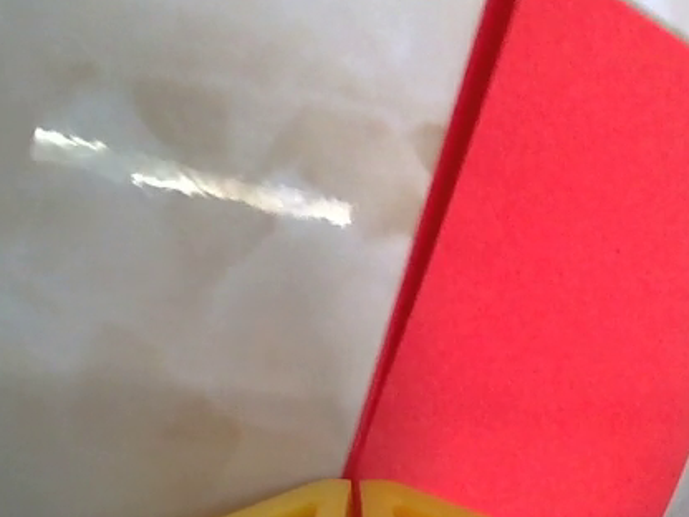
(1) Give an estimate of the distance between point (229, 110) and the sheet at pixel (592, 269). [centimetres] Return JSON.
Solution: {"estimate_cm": 7.3}
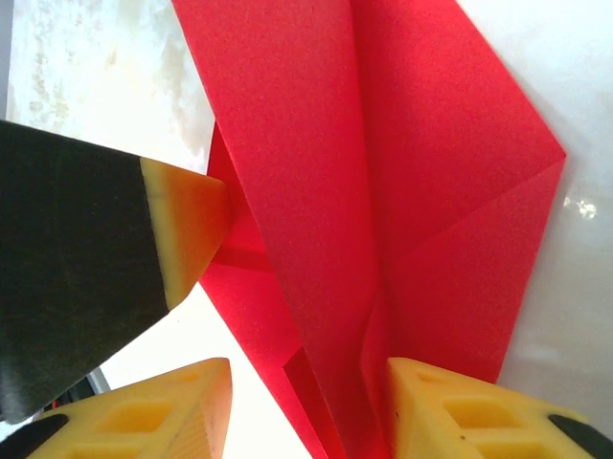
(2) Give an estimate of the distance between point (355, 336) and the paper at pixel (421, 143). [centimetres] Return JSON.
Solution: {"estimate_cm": 5.2}
